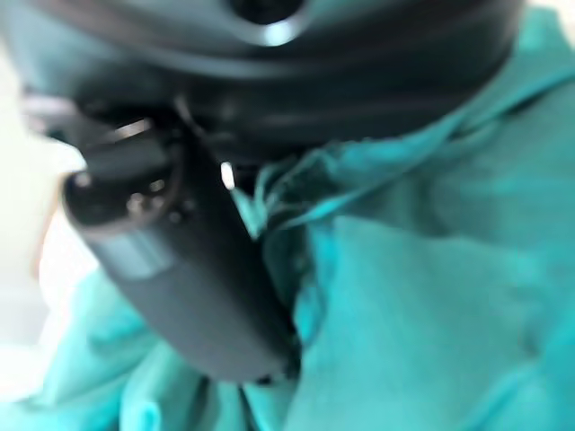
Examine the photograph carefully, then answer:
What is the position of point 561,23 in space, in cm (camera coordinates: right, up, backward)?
(12.1, 8.8, -11.4)

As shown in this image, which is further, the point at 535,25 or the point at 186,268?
the point at 535,25

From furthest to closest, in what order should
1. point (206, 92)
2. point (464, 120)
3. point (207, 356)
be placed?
point (464, 120), point (207, 356), point (206, 92)

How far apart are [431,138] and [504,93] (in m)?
0.04

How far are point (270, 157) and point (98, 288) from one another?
86 mm

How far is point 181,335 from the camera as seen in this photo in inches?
2.60

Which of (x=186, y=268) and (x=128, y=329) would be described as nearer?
(x=186, y=268)

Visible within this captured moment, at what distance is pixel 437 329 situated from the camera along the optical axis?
0.08 metres

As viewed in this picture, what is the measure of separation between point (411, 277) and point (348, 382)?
3.5cm

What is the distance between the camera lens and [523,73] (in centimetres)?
10.4

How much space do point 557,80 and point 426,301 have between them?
0.10 m

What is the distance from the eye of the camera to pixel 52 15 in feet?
0.13

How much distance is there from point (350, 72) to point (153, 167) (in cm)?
3.9

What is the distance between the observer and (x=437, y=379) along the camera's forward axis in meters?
0.07

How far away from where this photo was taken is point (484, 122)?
3.99 inches

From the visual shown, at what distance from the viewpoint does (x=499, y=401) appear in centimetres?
7.0

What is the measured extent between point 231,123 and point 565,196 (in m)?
0.11

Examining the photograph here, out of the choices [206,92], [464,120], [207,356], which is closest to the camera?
[206,92]

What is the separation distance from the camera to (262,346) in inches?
2.79

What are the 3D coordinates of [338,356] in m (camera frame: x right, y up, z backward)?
(0.015, -0.037, -0.077)

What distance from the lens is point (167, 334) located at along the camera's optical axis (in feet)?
0.22

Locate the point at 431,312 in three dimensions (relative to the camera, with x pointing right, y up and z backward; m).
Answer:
(0.043, -0.026, -0.080)

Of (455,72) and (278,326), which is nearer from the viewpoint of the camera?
(455,72)
